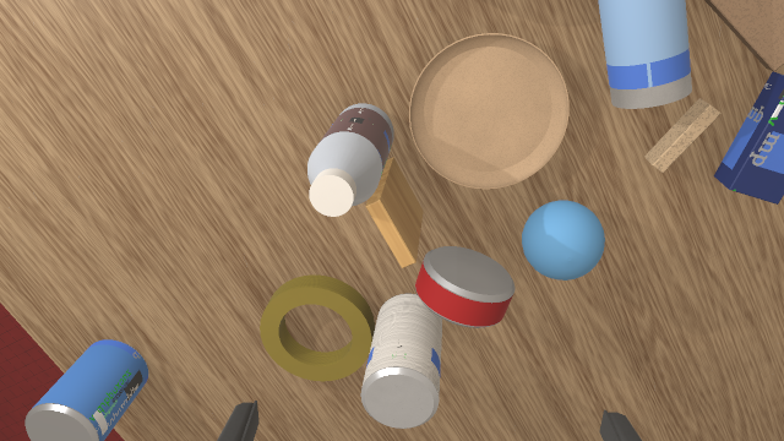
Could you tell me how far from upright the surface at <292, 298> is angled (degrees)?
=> 89
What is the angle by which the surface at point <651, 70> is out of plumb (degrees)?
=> 79
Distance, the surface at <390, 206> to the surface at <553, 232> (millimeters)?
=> 137
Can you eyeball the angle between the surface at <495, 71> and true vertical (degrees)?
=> 90
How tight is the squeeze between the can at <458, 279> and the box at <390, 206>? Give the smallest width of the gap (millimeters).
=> 27
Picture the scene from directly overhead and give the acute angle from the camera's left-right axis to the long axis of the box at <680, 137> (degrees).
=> 56
